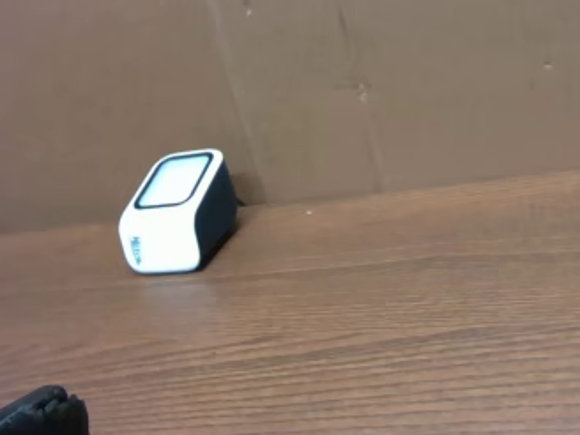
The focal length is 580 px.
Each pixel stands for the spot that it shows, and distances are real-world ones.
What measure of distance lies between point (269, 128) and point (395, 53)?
6.79 inches

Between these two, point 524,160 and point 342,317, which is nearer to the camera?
point 342,317

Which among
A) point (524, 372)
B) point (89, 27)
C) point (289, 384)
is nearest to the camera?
point (524, 372)

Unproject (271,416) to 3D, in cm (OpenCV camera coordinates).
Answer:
(-1.0, 12.8, 37.8)

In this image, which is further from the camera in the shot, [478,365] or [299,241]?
[299,241]

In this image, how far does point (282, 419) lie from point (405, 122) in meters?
0.35

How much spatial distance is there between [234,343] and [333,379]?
10.3 cm

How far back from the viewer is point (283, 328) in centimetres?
46.3

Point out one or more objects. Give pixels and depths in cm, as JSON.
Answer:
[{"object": "brown cardboard wall", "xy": [527, 34], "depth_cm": 52.1}, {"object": "scanner", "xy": [177, 211], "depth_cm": 58.7}]

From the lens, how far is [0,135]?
831 mm

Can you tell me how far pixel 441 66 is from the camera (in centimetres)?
56.5

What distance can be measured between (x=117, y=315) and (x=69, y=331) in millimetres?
43

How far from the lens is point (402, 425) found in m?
0.33

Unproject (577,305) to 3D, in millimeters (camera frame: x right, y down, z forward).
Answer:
(202, 62, 378)

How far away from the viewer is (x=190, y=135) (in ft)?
2.34

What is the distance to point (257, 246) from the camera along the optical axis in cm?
61.3

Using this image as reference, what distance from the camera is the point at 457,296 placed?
1.416ft

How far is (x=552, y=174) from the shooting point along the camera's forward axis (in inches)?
22.44
